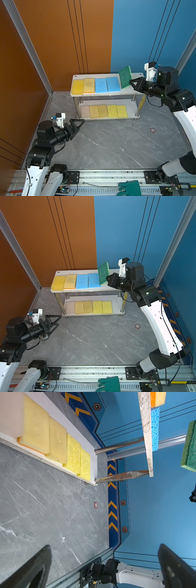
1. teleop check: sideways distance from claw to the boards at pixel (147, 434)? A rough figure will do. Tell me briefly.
Looks like 9 centimeters right.
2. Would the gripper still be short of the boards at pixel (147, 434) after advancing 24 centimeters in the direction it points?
no
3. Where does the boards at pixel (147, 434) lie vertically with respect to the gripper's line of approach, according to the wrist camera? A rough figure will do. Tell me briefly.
Offset is 8 centimeters up.
